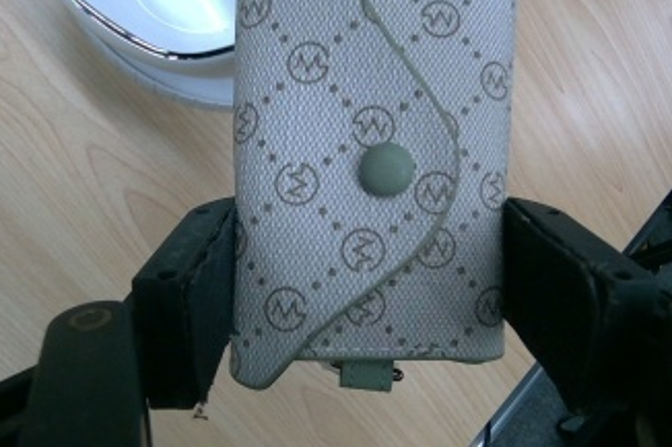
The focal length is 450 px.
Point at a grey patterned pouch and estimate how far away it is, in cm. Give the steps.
Position in the image: (372, 149)
Edges: (238, 167), (504, 171)
Span in pixels = √((504 − 238)² + (171 − 167)²) = 266 px
Real span ≈ 5.3 cm
Depth = focal length × real span / span in pixels = 450 × 5.3 / 266 = 9.0 cm
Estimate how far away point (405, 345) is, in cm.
8.8
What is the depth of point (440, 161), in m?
0.087
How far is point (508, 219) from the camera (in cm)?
8.9
